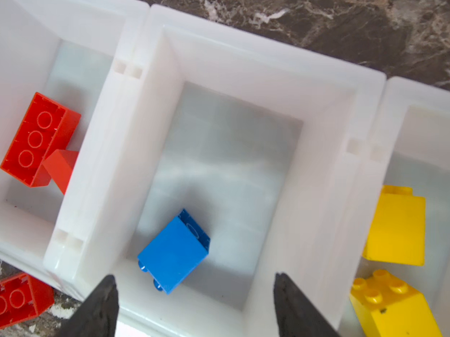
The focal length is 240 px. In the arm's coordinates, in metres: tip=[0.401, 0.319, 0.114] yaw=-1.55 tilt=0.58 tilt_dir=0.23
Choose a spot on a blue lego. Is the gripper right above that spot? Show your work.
Blue lego: pixel (173, 251)
Going straight down, the gripper lands at: (208, 235)
Error right in the image ≈ -0.021 m
Error up in the image ≈ -0.006 m
Image right, in the arm's axes = (cos(yaw), sin(yaw)) = (cos(-1.55), sin(-1.55)) = (0.021, -1.000)
Image up, in the arm's axes = (-sin(yaw), cos(yaw)) = (1.000, 0.021)
Move = error right × image right + error up × image up = -0.021 × (0.021, -1.000) + (-0.006) × (1.000, 0.021) = (-0.006, 0.021) m
Goal = tip + move = (0.401, 0.319) + (-0.006, 0.021) = (0.395, 0.340) m
Length of the move = √((-0.006)² + 0.021²) = 0.022 m
Lined up (within 0.02 m)? 0.022 ≥ 0.02, so no
